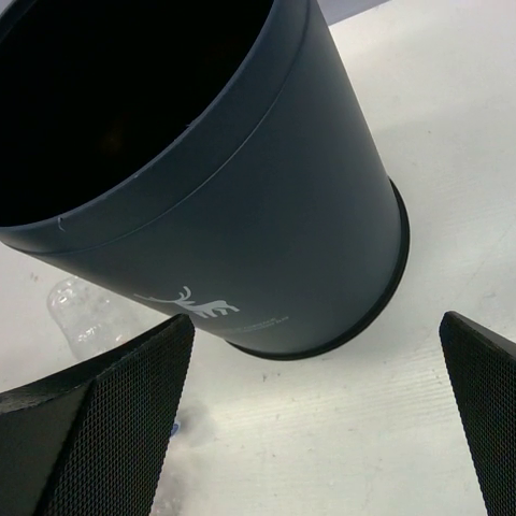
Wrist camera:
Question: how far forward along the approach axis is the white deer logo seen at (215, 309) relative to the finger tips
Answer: 0.065 metres

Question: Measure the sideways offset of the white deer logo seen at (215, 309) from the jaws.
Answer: Left by 0.064 metres

